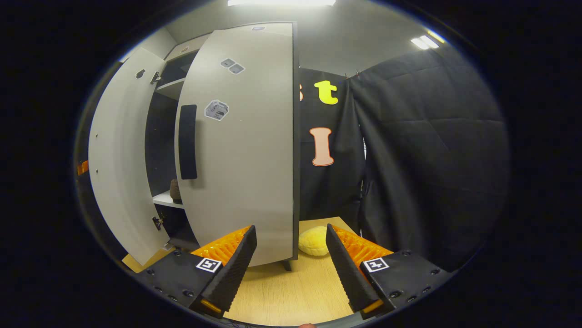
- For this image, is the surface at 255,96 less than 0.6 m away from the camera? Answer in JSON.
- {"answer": true}
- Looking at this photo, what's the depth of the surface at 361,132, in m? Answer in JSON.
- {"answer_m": 0.982}
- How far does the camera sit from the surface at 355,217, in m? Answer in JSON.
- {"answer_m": 1.002}
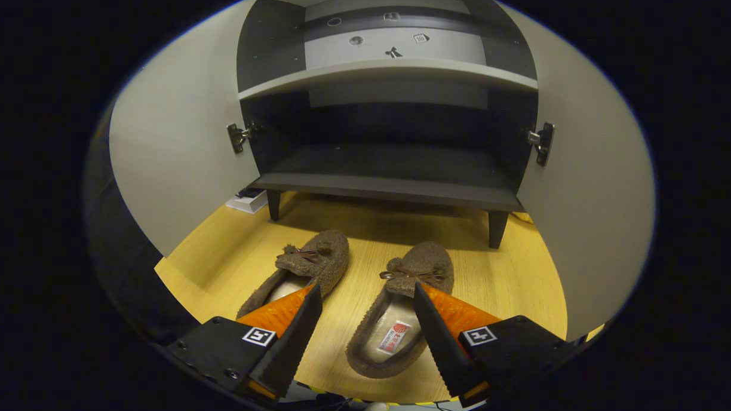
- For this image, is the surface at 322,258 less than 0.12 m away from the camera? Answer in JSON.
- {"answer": false}
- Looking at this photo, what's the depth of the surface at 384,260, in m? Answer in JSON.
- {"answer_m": 0.290}
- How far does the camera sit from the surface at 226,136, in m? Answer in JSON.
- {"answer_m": 0.232}
